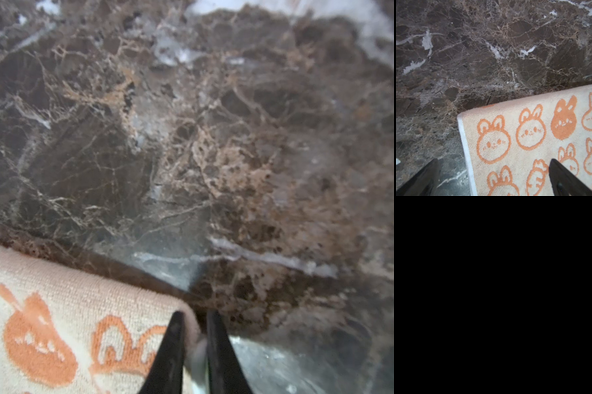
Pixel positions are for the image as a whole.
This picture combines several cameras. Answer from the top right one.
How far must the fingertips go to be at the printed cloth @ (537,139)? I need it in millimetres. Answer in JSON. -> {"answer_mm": 108}
